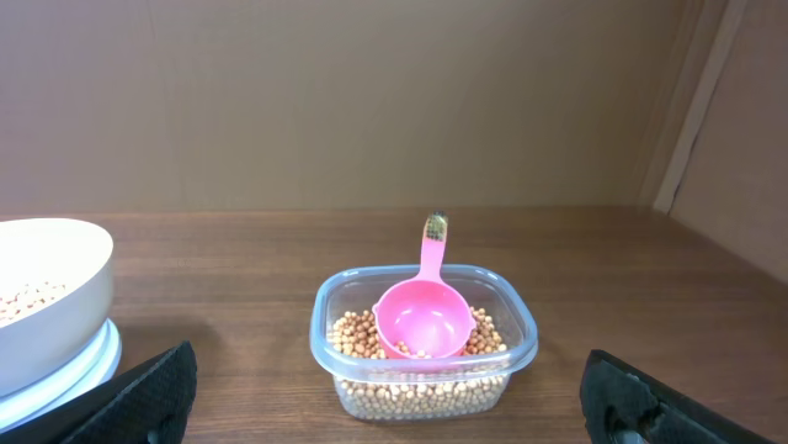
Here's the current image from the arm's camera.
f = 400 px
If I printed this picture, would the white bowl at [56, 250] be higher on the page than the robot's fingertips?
yes
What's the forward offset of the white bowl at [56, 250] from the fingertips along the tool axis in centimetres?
23 cm
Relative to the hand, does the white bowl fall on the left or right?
left
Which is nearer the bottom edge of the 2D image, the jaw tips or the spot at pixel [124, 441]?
the spot at pixel [124, 441]
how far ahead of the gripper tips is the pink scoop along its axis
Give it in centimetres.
20 cm
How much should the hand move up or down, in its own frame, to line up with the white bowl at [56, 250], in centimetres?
down 9 cm
